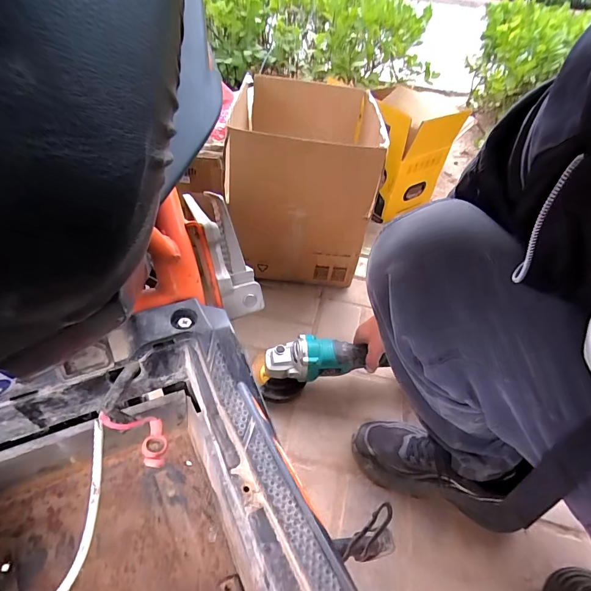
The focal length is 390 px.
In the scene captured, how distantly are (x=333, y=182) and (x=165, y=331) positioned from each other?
0.548m

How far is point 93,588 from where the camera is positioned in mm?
320

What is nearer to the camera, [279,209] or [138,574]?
[138,574]

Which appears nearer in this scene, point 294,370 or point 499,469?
point 499,469

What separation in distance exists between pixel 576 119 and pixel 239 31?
143.9cm

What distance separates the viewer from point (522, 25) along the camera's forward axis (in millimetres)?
1291

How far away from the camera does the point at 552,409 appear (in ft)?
1.135

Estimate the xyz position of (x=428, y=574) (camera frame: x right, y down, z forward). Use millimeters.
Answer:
(178, 374, 521)

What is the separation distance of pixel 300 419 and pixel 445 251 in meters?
0.447

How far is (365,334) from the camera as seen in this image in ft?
2.189

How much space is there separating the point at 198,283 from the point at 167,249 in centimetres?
3.9

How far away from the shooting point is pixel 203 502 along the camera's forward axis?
0.378m

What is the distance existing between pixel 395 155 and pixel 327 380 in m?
0.676

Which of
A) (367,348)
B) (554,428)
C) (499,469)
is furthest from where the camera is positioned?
(367,348)

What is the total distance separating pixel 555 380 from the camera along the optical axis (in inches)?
13.46

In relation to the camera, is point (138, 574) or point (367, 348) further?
point (367, 348)

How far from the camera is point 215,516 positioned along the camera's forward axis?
369mm

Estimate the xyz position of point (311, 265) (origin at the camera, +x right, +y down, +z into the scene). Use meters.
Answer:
(0.037, -0.068, 0.894)

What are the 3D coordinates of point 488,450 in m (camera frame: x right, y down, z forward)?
(0.236, 0.190, 0.477)

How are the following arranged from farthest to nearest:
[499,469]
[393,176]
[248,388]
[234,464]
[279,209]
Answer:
1. [393,176]
2. [279,209]
3. [499,469]
4. [248,388]
5. [234,464]

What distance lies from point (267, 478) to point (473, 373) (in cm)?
21.1

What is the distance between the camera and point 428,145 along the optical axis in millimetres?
1101

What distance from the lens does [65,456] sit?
33.6 cm
